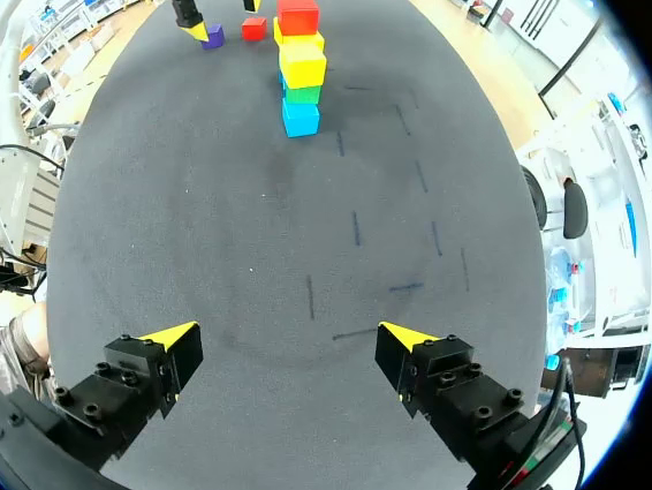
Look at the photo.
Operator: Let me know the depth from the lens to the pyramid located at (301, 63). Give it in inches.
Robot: 5.8
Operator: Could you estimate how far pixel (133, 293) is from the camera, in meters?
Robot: 0.176
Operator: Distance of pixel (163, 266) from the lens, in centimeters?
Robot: 18.6
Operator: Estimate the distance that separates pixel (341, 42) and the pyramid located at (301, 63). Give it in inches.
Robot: 8.5
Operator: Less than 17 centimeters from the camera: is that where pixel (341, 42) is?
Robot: no
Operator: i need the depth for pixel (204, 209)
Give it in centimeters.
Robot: 20.1
